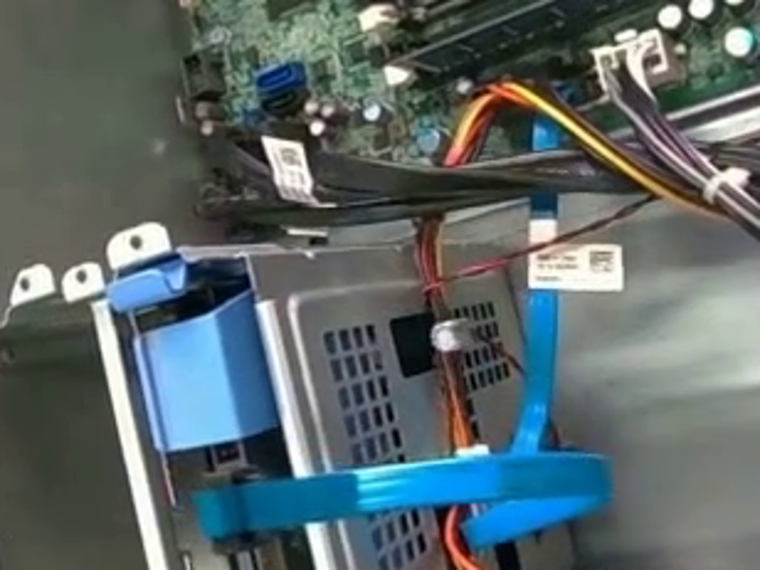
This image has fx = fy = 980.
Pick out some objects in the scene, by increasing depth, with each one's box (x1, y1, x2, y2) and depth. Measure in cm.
perforated metal bracket: [106, 222, 173, 274], 21.1 cm
black cable bundle: [197, 136, 632, 227], 27.0 cm

